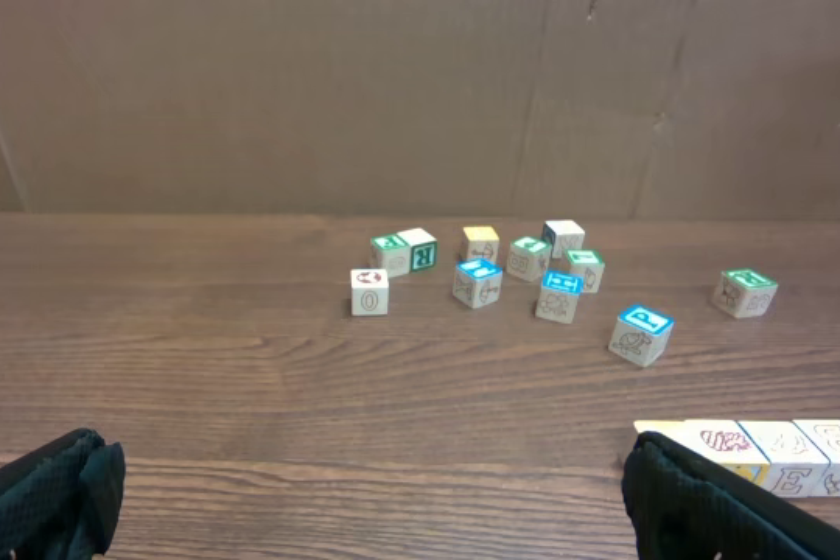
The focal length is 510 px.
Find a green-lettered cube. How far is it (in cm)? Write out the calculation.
Position in the image: (745, 290)
Edges: (732, 315), (755, 270)
Apparent size = sqrt((755 - 732)^2 + (315 - 270)^2) = 51 px
Real size ≈ 4.2 cm
Depth = focal length * real size / apparent size = 510 * 4.2 / 51 = 42.0 cm
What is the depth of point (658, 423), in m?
0.285
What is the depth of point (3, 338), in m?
0.407
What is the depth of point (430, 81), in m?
0.544
